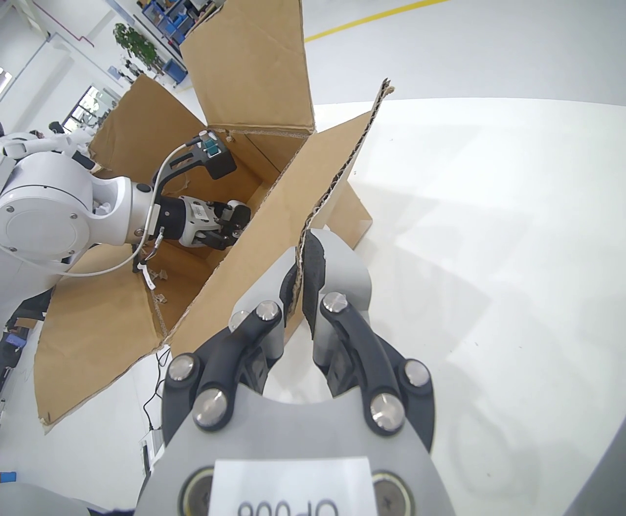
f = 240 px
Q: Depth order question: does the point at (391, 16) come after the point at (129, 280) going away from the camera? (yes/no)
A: yes
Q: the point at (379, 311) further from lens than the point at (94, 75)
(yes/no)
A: no
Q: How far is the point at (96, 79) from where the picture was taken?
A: It's roughly 4.80 m from the lens.
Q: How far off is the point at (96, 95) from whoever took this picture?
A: Approximately 4.85 m.
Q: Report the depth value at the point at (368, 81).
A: About 1.49 m from the camera.
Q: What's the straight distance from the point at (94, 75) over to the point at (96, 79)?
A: 0.10 m or so.
